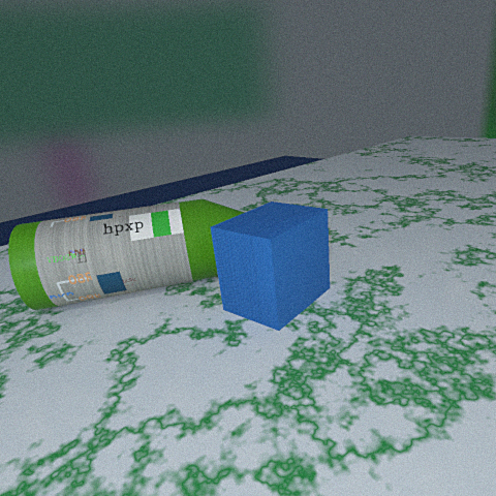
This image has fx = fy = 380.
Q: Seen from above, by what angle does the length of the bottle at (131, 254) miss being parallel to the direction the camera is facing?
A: 82°
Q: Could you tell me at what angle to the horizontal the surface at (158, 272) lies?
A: 73°
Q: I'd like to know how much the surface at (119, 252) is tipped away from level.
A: 70°
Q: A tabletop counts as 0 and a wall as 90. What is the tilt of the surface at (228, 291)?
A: 90°
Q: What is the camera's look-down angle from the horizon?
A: 22°
